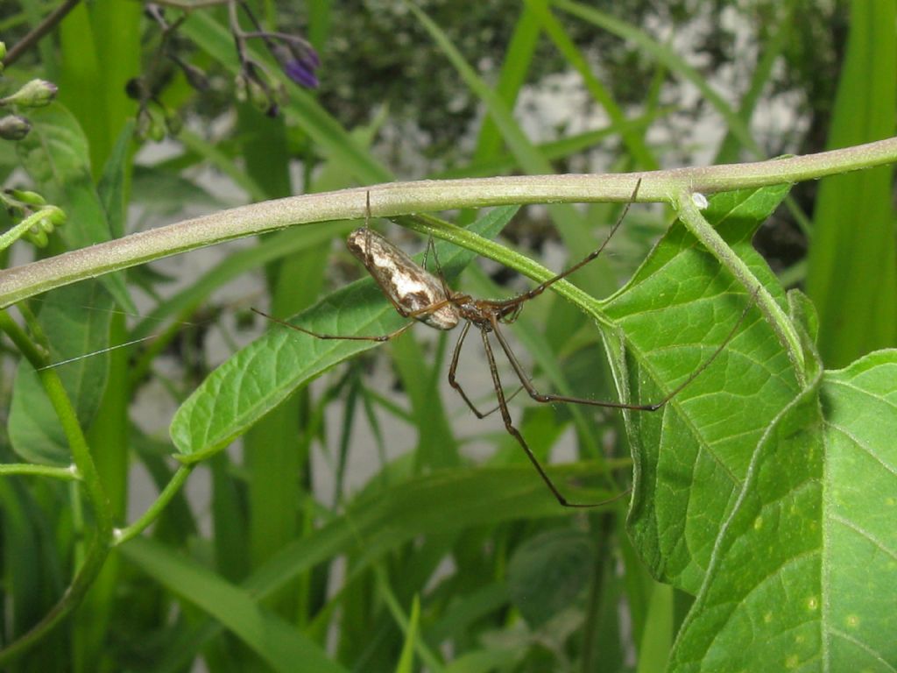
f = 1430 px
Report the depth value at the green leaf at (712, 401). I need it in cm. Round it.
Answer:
9
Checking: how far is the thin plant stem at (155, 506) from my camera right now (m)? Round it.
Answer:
0.09
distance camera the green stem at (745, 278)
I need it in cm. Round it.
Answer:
8
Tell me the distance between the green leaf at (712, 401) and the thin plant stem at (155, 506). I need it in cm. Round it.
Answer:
4
